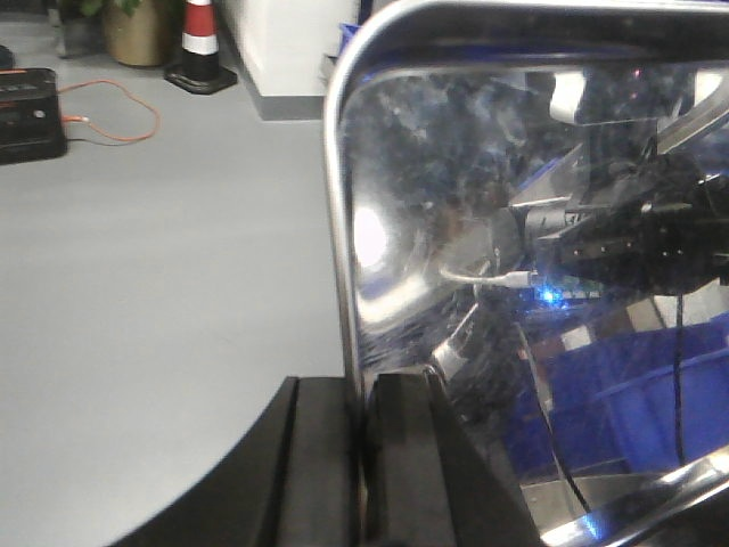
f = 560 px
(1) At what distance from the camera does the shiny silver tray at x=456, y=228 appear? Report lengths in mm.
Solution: 175 millimeters
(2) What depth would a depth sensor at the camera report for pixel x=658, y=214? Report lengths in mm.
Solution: 208 millimeters
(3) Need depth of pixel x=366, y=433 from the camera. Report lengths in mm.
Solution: 108 millimeters
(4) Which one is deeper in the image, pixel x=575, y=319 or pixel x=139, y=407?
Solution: Pixel x=139, y=407
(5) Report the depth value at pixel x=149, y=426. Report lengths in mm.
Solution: 1293 millimeters
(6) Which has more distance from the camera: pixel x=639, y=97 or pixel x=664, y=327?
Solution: Pixel x=664, y=327
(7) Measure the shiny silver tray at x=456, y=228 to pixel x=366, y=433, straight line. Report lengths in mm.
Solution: 84 millimeters
